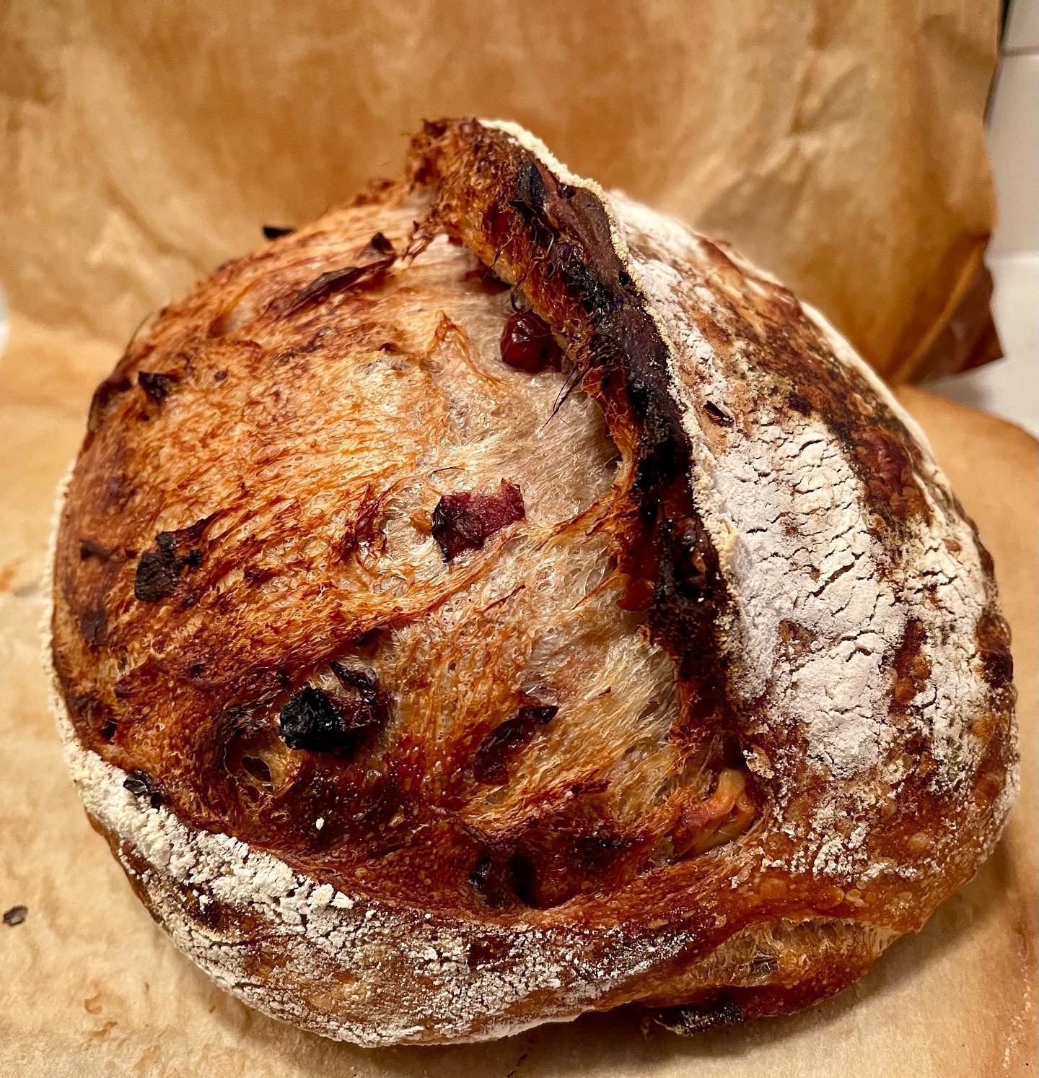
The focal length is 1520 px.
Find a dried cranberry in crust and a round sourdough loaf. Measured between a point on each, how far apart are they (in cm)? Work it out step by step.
Dried cranberry in crust: at (474, 518), depth: about 33.1 cm
Round sourdough loaf: at (523, 624), depth: about 32.6 cm
Gap across the image: about 2.5 cm
Depth gap = 33.1 - 32.6 = 0.5 cm
Straight-line distance = sqrt(gap across the image^2 + depth gap^2) = sqrt(2.5^2 + 0.5^2) = 2.5 cm
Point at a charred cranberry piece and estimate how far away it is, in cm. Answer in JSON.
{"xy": [334, 714], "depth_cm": 32.3}
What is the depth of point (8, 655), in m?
0.445
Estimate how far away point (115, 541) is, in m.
0.359
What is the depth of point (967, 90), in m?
0.490
